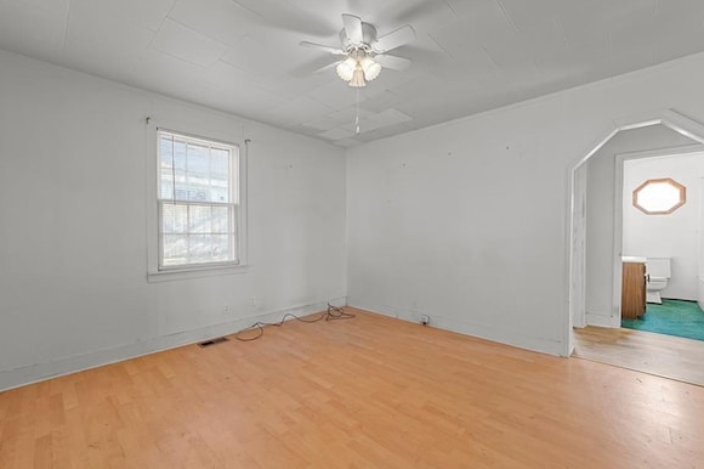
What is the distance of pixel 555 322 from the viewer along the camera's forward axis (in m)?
3.40

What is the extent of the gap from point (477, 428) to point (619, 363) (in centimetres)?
210

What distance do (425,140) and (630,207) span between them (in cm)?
529

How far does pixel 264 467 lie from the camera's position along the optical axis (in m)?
1.72

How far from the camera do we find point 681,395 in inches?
101

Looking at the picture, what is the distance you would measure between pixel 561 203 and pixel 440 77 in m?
1.88

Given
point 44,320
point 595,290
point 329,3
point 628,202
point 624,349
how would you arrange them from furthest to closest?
point 628,202 > point 595,290 > point 624,349 > point 44,320 > point 329,3

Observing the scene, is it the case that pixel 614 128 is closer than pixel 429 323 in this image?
Yes

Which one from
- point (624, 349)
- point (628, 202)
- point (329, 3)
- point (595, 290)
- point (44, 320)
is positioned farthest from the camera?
point (628, 202)

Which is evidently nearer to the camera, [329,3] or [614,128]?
[329,3]

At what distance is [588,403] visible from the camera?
2.43 metres

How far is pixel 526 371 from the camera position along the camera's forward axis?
9.81ft

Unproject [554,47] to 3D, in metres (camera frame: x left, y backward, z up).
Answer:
(-1.63, -2.53, 1.52)

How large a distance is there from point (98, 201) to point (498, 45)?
391 centimetres

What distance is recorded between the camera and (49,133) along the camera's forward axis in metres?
2.66

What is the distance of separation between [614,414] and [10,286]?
4895 mm

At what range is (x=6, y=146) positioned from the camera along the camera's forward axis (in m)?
2.46

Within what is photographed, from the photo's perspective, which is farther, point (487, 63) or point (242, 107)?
point (242, 107)

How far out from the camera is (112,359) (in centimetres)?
299

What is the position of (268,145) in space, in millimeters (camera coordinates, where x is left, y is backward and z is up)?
(1224, -4367, 1301)

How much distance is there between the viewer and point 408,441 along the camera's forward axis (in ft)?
6.41

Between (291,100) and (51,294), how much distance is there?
9.97 feet

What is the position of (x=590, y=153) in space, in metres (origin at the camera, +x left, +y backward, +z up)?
(-2.45, -3.23, 0.84)
